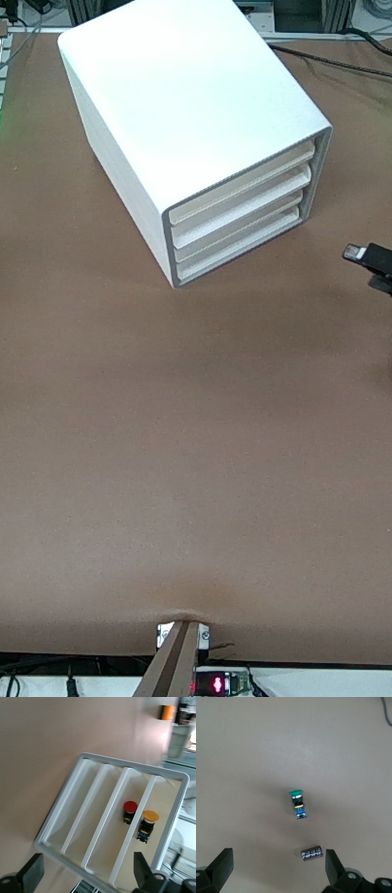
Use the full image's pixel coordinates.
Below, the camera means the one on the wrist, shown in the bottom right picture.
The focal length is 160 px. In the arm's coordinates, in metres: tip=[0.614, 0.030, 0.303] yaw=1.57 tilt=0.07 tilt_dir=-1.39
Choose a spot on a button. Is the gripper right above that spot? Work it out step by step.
Button: at (298, 804)
Where the gripper would land: (293, 803)
Error right in the picture ≈ 0.015 m
Error up in the picture ≈ 0.000 m
Picture right, in the arm's axes = (cos(yaw), sin(yaw)) = (cos(1.57), sin(1.57)) = (0.001, 1.000)
Picture up, in the arm's axes = (-sin(yaw), cos(yaw)) = (-1.000, 0.001)
Move = error right * picture right + error up * picture up = 0.015 * (0.001, 1.000) + 0.000 * (-1.000, 0.001) = (0.000, 0.015) m
New position = tip + move = (0.614, 0.030) + (0.000, 0.015) = (0.614, 0.045) m
Distance to move = sqrt(0.000^2 + 0.015^2) = 0.015 m
Lined up (within 0.02 m)? 0.015 < 0.02, so yes
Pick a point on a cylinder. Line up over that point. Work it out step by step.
Cylinder: at (312, 854)
Where the gripper would land: (293, 803)
Error right in the picture ≈ 0.054 m
Error up in the picture ≈ -0.153 m
Picture right, in the arm's axes = (cos(yaw), sin(yaw)) = (cos(1.57), sin(1.57)) = (0.001, 1.000)
Picture up, in the arm's axes = (-sin(yaw), cos(yaw)) = (-1.000, 0.001)
Move = error right * picture right + error up * picture up = 0.054 * (0.001, 1.000) + (-0.153) * (-1.000, 0.001) = (0.153, 0.054) m
New position = tip + move = (0.614, 0.030) + (0.153, 0.054) = (0.767, 0.084) m
Distance to move = sqrt(0.153^2 + 0.054^2) = 0.162 m
Lined up before moving (within 0.02 m)? 0.162 >= 0.02, so no
